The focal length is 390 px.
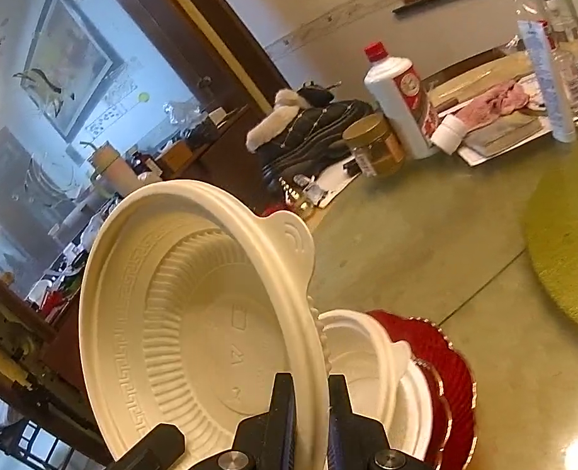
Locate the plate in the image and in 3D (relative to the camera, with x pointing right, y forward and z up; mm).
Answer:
(453, 387), at (107, 220, -96)

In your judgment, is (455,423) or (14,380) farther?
(14,380)

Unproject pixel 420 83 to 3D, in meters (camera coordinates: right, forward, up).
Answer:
(0.187, 0.512, 0.225)

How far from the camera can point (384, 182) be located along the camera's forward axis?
0.61m

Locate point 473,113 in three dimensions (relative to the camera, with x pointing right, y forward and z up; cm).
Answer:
(27.1, 51.6, 18.9)

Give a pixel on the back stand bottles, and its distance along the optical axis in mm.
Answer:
(403,97), 507 mm

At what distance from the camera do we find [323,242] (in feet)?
1.90

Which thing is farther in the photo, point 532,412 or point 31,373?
point 31,373

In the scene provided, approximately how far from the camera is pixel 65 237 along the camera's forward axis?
1.21m

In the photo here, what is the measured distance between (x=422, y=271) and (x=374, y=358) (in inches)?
8.07

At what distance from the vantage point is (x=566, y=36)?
1.461 ft

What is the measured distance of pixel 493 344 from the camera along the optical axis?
0.30m

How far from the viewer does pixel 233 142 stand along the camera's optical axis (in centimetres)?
157.8

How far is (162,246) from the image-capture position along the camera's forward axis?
0.17 meters

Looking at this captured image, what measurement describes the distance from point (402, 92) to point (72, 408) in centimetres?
122.2

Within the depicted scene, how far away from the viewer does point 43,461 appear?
1.77 meters

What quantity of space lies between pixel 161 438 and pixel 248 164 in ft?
4.98

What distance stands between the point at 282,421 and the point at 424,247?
39.3 cm

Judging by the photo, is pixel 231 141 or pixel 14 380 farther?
pixel 231 141

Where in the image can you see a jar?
[374,144]
